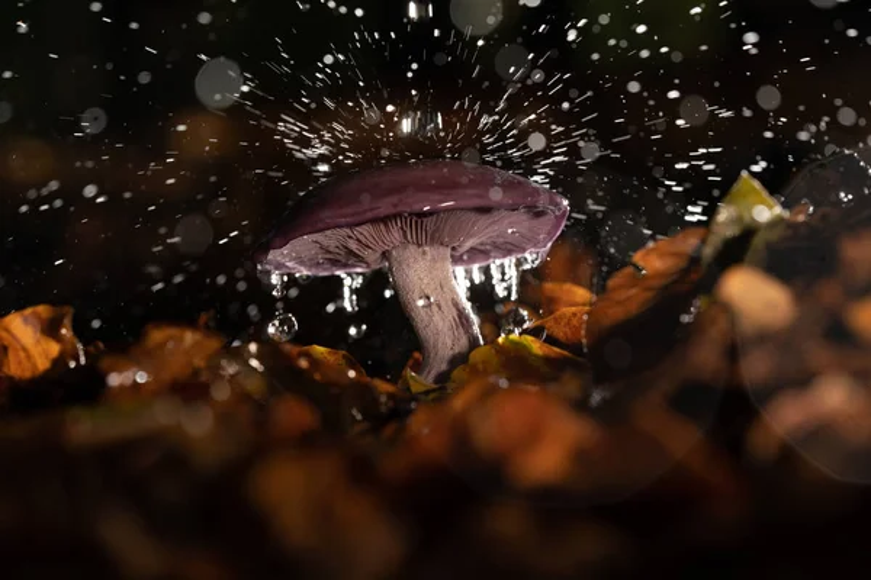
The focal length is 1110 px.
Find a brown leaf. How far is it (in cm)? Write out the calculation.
Position in the image: (643, 305)
Edge pixels: (597, 373), (698, 228)
Apparent size = √((698 - 597)² + (373 - 228)²) = 177 px
Real size ≈ 4.7 cm
Distance = focal length × real size / apparent size = 1110 × 4.7 / 177 = 29.5 cm
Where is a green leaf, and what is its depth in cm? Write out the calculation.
Position in the image: (742, 216)
Edge pixels: (701, 254), (770, 193)
Apparent size = √((770 - 701)² + (254 - 193)²) = 92 px
Real size ≈ 2.4 cm
Distance = focal length × real size / apparent size = 1110 × 2.4 / 92 = 29.0 cm
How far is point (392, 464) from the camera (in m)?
0.23
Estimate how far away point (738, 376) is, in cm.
24.5
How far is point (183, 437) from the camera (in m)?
0.23
